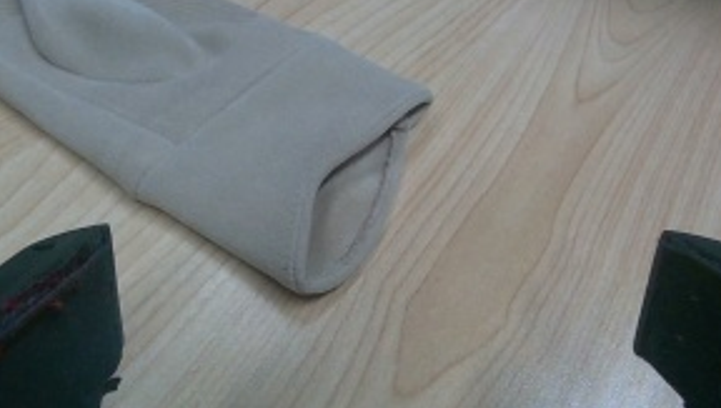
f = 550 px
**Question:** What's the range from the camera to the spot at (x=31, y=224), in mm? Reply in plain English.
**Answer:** From the viewpoint of this photo, the spot at (x=31, y=224) is 142 millimetres away.

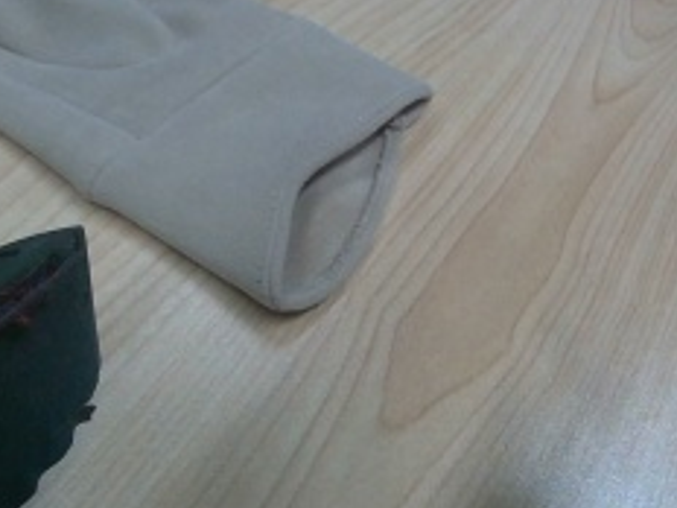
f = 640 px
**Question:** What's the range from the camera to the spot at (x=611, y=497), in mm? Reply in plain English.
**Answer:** From the viewpoint of this photo, the spot at (x=611, y=497) is 120 millimetres away.

